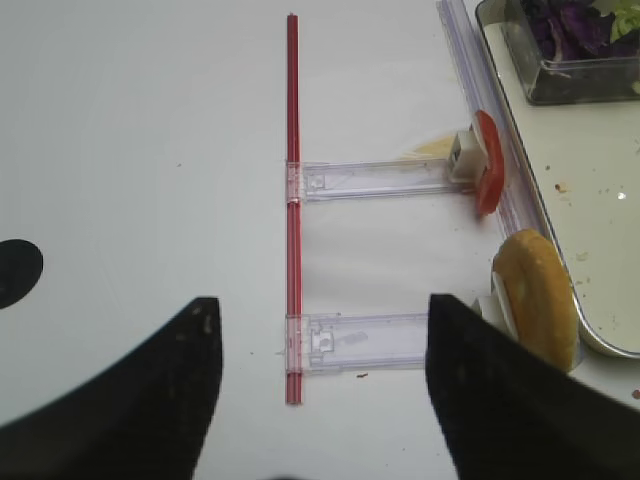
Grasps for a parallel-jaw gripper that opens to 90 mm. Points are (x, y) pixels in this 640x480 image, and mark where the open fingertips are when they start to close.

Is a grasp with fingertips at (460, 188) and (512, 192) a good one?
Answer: Yes

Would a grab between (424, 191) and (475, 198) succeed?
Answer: No

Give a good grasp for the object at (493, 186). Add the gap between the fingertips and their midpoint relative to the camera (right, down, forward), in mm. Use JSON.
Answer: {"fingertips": [[430, 178], [519, 157]], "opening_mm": 73, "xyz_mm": [120, -38, 383]}

